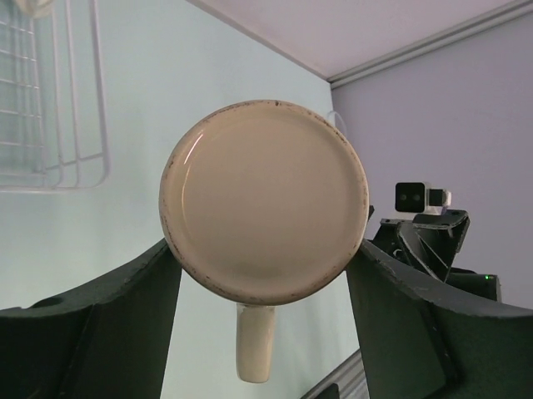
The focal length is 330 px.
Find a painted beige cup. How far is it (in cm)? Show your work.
Pixel: (263, 194)
Edge pixels: (189, 273), (366, 179)
Apparent size = √((366 − 189)² + (273 − 179)²) = 200 px
True size ≈ 7.1 cm
Depth = focal length × true size ÷ apparent size = 330 × 7.1 ÷ 200 = 11.7 cm
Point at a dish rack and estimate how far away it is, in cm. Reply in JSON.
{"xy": [54, 150], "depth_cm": 33.8}
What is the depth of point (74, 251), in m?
0.34
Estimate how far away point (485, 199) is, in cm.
70.1
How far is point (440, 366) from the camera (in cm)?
6.6
